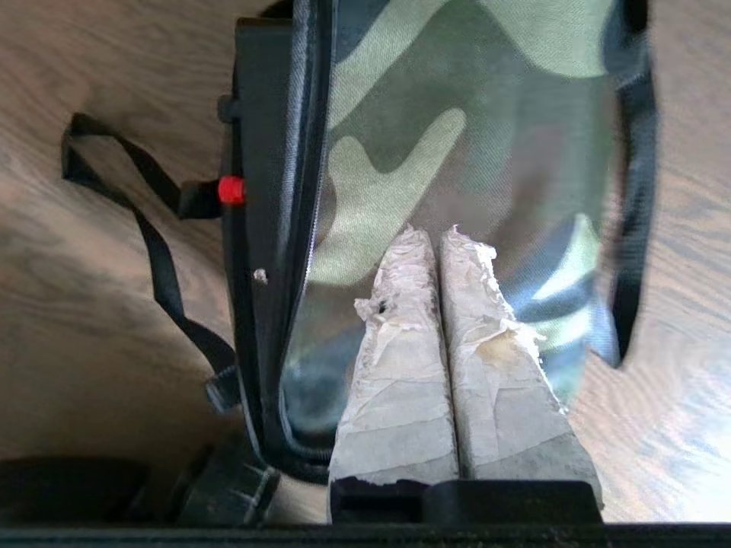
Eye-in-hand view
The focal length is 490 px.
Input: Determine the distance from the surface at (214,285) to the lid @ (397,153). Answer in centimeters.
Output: distance from the surface at (214,285) to the lid @ (397,153) is roughly 29.4 centimetres
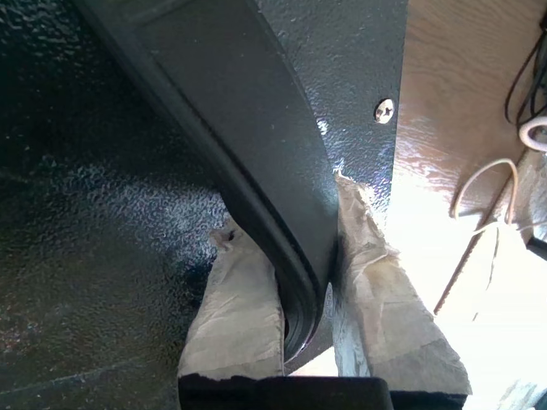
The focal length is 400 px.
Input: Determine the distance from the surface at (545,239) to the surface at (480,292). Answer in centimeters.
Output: distance from the surface at (545,239) to the surface at (480,292) is roughly 23.9 centimetres
